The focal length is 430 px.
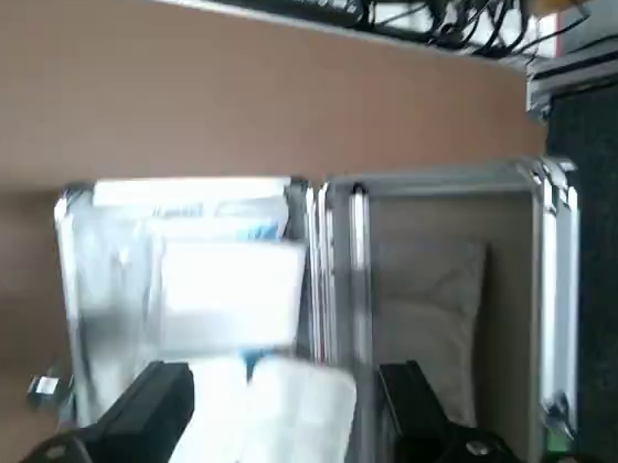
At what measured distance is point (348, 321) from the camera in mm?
318

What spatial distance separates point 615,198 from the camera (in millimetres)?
603

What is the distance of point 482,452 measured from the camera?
89 millimetres

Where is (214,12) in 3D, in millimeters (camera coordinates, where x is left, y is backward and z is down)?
(85, -385, -197)

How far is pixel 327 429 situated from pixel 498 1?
1.669ft

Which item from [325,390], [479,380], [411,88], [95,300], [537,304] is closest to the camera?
[537,304]

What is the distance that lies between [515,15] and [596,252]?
14.14 inches

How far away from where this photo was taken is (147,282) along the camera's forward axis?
0.902ft

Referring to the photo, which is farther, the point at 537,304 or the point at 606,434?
the point at 606,434

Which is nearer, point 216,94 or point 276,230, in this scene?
point 276,230

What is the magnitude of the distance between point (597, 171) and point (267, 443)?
0.602m

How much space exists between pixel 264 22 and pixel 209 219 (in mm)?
227

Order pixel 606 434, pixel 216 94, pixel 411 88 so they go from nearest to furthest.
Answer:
pixel 216 94 → pixel 411 88 → pixel 606 434

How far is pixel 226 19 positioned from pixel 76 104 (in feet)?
0.502

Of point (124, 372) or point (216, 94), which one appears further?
point (216, 94)

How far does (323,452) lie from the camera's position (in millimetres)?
296

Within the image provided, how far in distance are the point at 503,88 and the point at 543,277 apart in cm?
48.9

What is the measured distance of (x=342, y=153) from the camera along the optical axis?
18.05 inches

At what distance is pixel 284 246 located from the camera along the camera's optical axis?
0.309m

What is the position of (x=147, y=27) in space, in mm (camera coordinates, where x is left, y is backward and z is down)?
(135, -358, -171)

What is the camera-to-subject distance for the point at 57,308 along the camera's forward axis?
33.3 centimetres

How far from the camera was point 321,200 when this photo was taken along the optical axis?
1.001 feet

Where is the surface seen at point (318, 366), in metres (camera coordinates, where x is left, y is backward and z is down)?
(-0.007, -0.303, 0.097)
